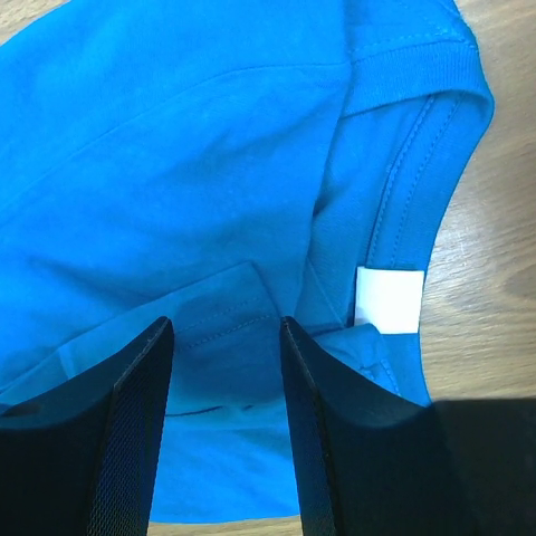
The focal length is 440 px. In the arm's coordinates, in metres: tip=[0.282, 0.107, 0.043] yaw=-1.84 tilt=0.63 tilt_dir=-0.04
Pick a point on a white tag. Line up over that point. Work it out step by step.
White tag: at (389, 295)
Going straight down, the gripper lands at: (232, 312)
Gap right in the image ≈ 0.057 m
Gap up in the image ≈ 0.006 m
Image right, in the arm's axes = (cos(yaw), sin(yaw)) = (cos(-1.84), sin(-1.84)) = (-0.266, -0.964)
Image up, in the arm's axes = (-sin(yaw), cos(yaw)) = (0.964, -0.266)
Move = gap right · image right + gap up · image up = 0.057 · (-0.266, -0.964) + 0.006 · (0.964, -0.266) = (-0.009, -0.057) m
Goal = tip + move = (0.282, 0.107) + (-0.009, -0.057) = (0.273, 0.050) m
Length of the move = √((-0.009)² + (-0.057)²) = 0.058 m
Lined up already (within 0.02 m)? 0.058 ≥ 0.02, so no
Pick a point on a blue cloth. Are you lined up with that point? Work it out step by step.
Blue cloth: at (200, 162)
Going straight down, the gripper lands at: (232, 312)
Gap right in the image ≈ -0.011 m
Gap up in the image ≈ 0.055 m
Image right, in the arm's axes = (cos(yaw), sin(yaw)) = (cos(-1.84), sin(-1.84)) = (-0.266, -0.964)
Image up, in the arm's axes = (-sin(yaw), cos(yaw)) = (0.964, -0.266)
Move = gap right · image right + gap up · image up = -0.011 · (-0.266, -0.964) + 0.055 · (0.964, -0.266) = (0.056, -0.004) m
Goal = tip + move = (0.282, 0.107) + (0.056, -0.004) = (0.338, 0.103) m
Length of the move = √(0.056² + (-0.004)²) = 0.056 m
Lined up (within 0.02 m)? 0.056 ≥ 0.02, so no
